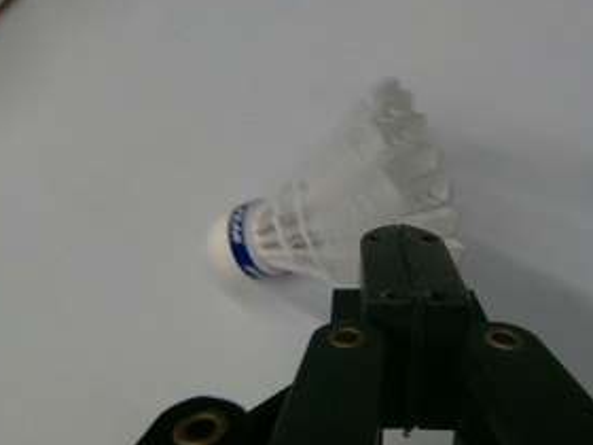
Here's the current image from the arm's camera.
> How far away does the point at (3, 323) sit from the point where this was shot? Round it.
roughly 20 centimeters
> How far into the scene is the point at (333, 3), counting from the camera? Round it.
roughly 23 centimeters
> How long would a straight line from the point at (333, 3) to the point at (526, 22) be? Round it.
roughly 9 centimeters
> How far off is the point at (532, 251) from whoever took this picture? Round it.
roughly 14 centimeters
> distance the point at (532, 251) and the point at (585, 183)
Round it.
roughly 3 centimeters
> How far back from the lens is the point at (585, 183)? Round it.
roughly 14 centimeters
